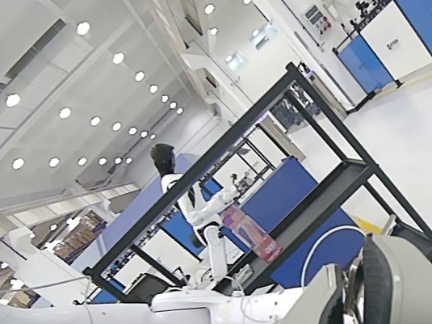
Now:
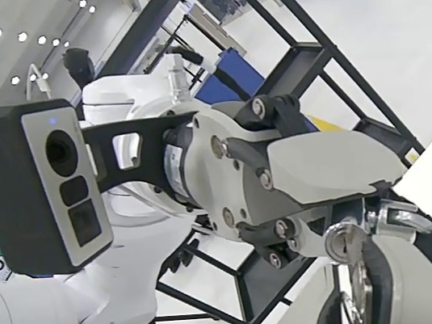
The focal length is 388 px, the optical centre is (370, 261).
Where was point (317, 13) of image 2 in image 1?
[368, 134]
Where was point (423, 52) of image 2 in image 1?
out of view
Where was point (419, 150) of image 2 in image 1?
out of view
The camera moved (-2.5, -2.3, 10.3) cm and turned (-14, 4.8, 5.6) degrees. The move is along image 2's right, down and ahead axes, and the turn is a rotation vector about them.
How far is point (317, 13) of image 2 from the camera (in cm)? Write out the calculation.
Match in image 1: (368, 134)
Lens distortion: too large to triangulate
Depth ≈ 438.6 cm
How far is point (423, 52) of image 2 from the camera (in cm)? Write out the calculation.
Match in image 1: out of view, so can't triangulate
Depth ≈ 226.6 cm
